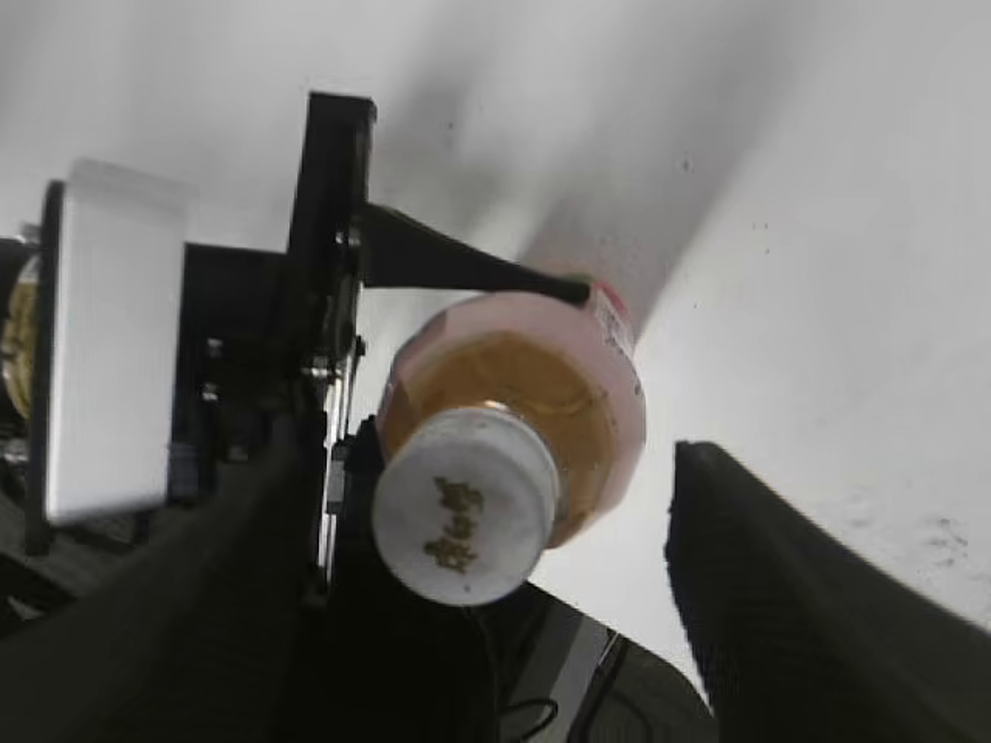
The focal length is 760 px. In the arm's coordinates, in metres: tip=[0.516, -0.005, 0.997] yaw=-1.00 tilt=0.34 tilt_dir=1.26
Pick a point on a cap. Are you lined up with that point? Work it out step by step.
Cap: pixel (462, 502)
Spot straight below the gripper: (492, 502)
Offset right in the image: about -0.004 m
Offset up in the image: about 0.000 m
Image right, in the arm's axes = (cos(yaw), sin(yaw)) = (cos(-1.00), sin(-1.00)) = (0.540, -0.841)
Image up, in the arm's axes = (-sin(yaw), cos(yaw)) = (0.841, 0.540)
Move = offset right * image right + offset up * image up = -0.004 * (0.540, -0.841) + 0.000 * (0.841, 0.540) = (-0.002, 0.003) m
New position = tip + move = (0.516, -0.005) + (-0.002, 0.003) = (0.514, -0.002) m
Length of the move = sqrt((-0.002)^2 + 0.003^2) = 0.004 m
Lined up (within 0.02 m)? 0.004 < 0.02, so yes
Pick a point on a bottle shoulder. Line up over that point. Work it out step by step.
Bottle shoulder: pixel (596, 395)
Spot straight below the gripper: (492, 502)
Offset right in the image: about 0.013 m
Offset up in the image: about 0.008 m
Image right, in the arm's axes = (cos(yaw), sin(yaw)) = (cos(-1.00), sin(-1.00)) = (0.540, -0.841)
Image up, in the arm's axes = (-sin(yaw), cos(yaw)) = (0.841, 0.540)
Move = offset right * image right + offset up * image up = 0.013 * (0.540, -0.841) + 0.008 * (0.841, 0.540) = (0.014, -0.007) m
New position = tip + move = (0.516, -0.005) + (0.014, -0.007) = (0.530, -0.012) m
Length of the move = sqrt(0.014^2 + (-0.007)^2) = 0.016 m
Lined up before moving (within 0.02 m)? 0.016 < 0.02, so yes
